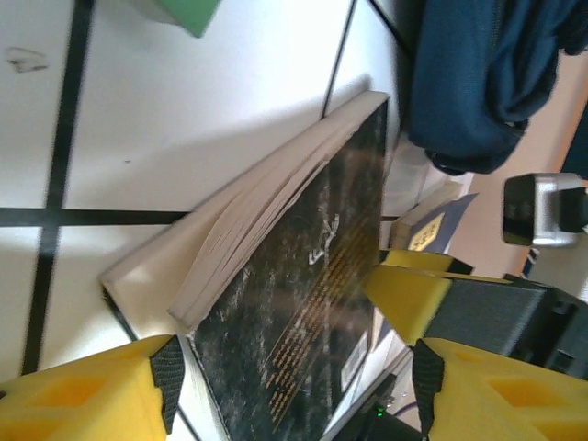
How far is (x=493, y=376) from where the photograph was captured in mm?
71

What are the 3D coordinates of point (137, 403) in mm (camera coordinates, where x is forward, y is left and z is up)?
(69, 30, -35)

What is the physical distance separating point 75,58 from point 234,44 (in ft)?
0.15

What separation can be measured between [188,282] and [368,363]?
31.0 centimetres

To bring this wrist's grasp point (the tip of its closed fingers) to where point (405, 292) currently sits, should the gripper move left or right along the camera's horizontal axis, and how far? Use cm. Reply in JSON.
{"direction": "right", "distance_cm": 5.0}

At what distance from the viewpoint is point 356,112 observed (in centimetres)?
15.6

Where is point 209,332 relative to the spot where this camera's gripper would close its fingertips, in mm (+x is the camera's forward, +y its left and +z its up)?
(10, 25, 3)

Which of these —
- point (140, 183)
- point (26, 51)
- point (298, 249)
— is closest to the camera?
point (26, 51)

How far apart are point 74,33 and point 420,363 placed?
106 mm

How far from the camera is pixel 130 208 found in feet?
0.30

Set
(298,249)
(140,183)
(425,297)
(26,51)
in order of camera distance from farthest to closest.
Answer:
1. (425,297)
2. (298,249)
3. (140,183)
4. (26,51)

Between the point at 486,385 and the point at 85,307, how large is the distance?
9.2 centimetres

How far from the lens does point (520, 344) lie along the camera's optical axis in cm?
15.4

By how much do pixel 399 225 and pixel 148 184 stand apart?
8.96 inches

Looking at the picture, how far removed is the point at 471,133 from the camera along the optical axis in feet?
0.65

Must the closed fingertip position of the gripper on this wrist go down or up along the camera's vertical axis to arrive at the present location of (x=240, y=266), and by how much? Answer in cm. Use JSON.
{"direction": "up", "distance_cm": 2.1}

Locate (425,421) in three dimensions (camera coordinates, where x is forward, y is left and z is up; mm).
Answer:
(87, -32, -48)

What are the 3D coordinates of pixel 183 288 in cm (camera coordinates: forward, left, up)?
(10.4, 3.1, -1.9)

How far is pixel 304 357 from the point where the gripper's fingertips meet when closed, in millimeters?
80

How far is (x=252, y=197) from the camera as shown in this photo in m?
0.12

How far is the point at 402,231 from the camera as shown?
0.942 feet

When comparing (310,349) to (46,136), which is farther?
(310,349)

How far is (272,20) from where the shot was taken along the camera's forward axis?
11.3 cm

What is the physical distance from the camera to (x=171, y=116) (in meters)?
0.09

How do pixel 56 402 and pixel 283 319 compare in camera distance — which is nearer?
pixel 56 402

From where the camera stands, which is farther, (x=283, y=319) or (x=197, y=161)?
(x=283, y=319)

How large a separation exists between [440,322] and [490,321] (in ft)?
0.07
